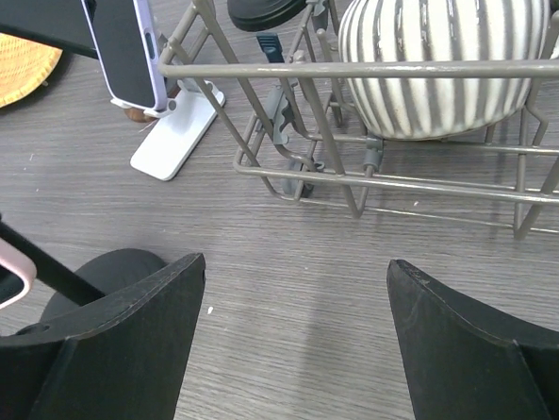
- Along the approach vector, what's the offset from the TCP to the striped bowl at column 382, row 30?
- 3.5 inches
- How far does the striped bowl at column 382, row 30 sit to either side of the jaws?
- Right by 1.5 inches
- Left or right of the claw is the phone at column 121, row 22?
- Left
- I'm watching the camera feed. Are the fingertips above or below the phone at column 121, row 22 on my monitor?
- Below
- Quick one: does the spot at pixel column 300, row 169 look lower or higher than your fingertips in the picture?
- Higher
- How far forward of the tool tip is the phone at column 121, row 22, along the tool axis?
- 8.9 inches
